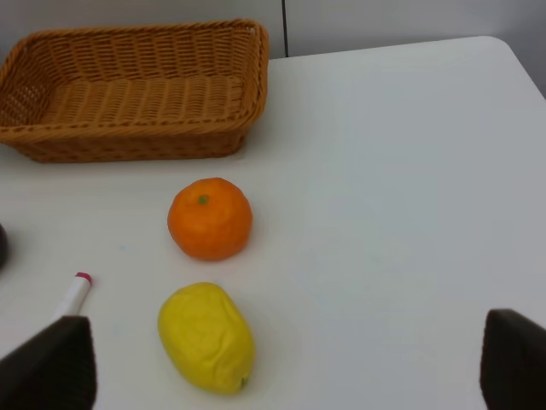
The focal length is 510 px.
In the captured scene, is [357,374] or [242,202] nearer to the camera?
[357,374]

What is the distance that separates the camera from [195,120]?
479 millimetres

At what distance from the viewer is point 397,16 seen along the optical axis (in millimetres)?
648

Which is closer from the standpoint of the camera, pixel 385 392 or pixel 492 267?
pixel 385 392

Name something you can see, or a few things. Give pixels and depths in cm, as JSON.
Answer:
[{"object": "lemon", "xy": [206, 337], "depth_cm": 34.5}]

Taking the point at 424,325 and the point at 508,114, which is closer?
the point at 424,325

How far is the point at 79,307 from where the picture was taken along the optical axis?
431mm

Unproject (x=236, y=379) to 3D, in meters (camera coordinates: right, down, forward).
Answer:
(-0.023, 0.115, 0.349)

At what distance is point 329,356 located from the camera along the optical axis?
385 mm

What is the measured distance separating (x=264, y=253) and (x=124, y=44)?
0.330 meters

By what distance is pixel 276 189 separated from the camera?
1.667ft

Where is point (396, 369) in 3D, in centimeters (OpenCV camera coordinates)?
(9.1, 11.6, 37.4)

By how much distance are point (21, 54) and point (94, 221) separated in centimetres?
24.3

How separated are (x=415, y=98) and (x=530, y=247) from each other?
22.5 cm

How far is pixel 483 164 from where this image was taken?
0.508 meters

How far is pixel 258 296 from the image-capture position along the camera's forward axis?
1.394 feet

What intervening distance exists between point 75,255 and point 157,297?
0.096 m

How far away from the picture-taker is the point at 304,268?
0.440m
